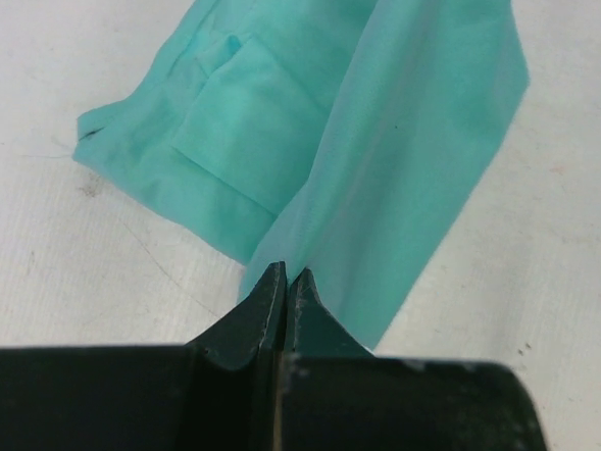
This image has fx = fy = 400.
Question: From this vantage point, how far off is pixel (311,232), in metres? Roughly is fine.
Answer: 0.14 metres

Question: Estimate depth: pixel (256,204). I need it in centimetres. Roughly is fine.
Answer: 27 centimetres

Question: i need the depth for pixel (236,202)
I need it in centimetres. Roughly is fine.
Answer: 27 centimetres

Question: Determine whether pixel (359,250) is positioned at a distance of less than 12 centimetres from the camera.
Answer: No

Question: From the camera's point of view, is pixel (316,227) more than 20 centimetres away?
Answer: No

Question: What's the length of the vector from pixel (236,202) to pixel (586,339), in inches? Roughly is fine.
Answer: 11 inches

